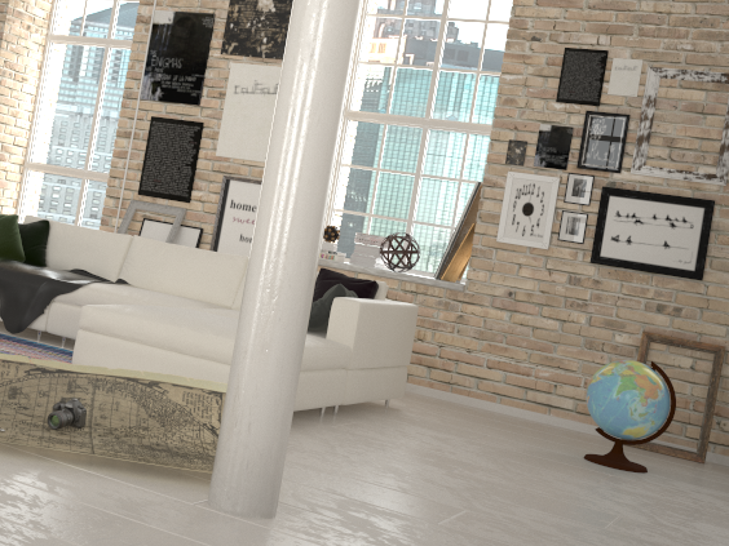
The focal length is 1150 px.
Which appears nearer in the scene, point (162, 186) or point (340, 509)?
point (340, 509)

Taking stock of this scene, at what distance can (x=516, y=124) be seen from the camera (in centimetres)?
854

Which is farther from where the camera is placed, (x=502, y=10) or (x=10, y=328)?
(x=502, y=10)

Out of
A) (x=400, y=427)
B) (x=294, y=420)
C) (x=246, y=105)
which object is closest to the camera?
(x=294, y=420)

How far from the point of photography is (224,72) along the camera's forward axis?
30.8 feet

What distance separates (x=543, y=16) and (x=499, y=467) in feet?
12.4

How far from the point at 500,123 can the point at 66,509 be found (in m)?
5.68

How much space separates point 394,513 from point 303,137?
1507mm

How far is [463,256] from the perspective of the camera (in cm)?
878

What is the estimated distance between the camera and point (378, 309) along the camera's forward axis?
6906mm

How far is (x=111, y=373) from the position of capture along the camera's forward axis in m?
5.13

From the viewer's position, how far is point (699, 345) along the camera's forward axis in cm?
803

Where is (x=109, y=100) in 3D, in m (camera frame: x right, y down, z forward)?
(-2.39, -1.63, 10.57)

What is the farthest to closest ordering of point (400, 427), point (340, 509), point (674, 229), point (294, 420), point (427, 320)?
point (427, 320) > point (674, 229) > point (400, 427) > point (294, 420) > point (340, 509)

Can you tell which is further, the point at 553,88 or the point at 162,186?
the point at 162,186

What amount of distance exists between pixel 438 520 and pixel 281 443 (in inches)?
33.4

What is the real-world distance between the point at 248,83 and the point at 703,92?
338 cm

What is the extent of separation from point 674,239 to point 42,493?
5.51 metres

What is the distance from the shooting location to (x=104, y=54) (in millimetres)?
10620

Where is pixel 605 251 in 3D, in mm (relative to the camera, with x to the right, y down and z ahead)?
(1621, -163, 8279)

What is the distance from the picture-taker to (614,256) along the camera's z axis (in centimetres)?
826

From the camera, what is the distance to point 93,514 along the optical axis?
355cm

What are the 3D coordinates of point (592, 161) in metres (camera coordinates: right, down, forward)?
(1.56, -0.78, 8.32)
